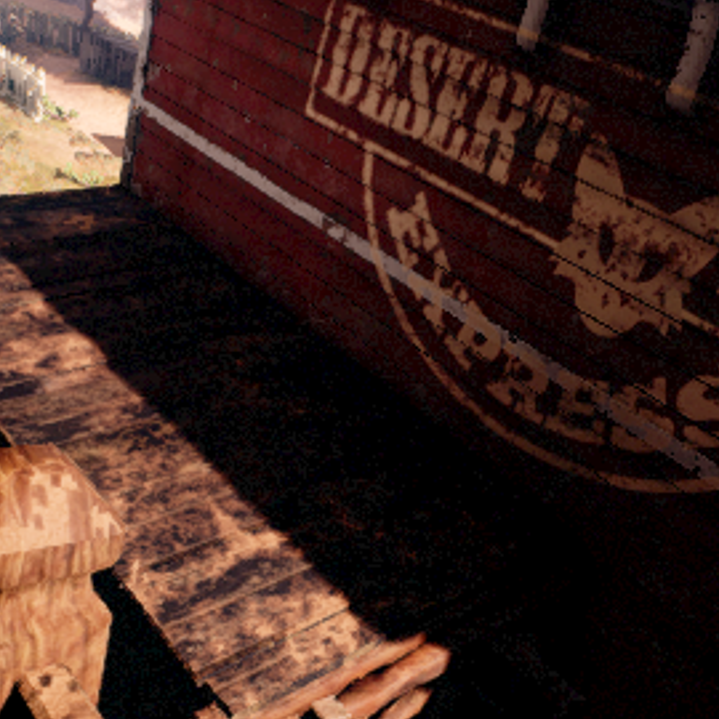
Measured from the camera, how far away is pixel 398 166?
6.05 meters

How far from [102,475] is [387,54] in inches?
131

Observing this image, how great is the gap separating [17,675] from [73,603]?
10 cm

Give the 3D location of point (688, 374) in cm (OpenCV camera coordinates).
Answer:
(176, 9, 436)

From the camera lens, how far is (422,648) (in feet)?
13.9

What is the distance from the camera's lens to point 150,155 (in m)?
8.59

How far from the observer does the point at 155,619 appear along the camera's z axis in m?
4.11

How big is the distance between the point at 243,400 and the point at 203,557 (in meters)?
1.54

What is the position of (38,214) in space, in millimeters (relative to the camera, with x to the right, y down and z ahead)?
(-2669, -1144, 8164)

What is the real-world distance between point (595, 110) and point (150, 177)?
4934 mm

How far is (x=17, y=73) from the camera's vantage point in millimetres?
20919

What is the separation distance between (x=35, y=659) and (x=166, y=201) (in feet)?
25.5

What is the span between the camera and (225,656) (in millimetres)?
3925

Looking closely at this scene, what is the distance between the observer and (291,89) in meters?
6.95

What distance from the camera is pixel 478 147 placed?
550cm

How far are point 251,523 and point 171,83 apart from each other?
191 inches

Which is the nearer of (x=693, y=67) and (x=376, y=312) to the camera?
(x=693, y=67)

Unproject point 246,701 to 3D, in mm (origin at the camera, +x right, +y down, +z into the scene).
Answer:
(-491, 1534, 3705)

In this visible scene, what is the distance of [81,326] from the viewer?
6534mm
